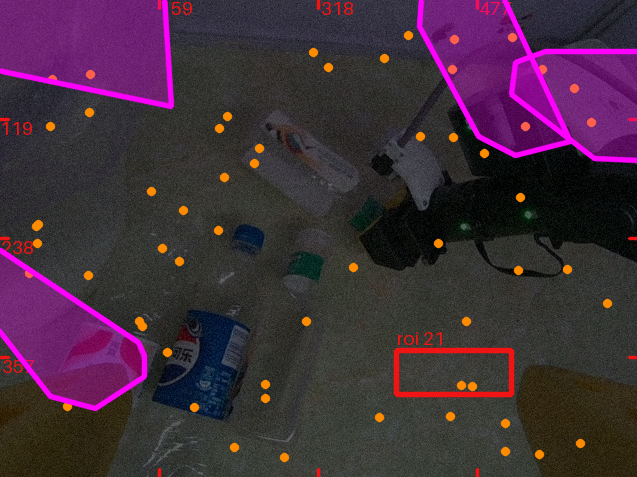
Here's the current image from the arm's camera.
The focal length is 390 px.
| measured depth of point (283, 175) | 43 centimeters |
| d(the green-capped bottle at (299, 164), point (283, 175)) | 2 centimeters |
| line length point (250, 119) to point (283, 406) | 33 centimeters |
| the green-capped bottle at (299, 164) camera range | 42 centimeters |
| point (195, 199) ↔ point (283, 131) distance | 12 centimeters |
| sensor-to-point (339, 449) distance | 37 centimeters |
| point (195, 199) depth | 42 centimeters |
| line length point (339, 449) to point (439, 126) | 46 centimeters |
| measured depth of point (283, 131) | 41 centimeters |
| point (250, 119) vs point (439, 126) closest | point (250, 119) |
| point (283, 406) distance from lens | 37 centimeters |
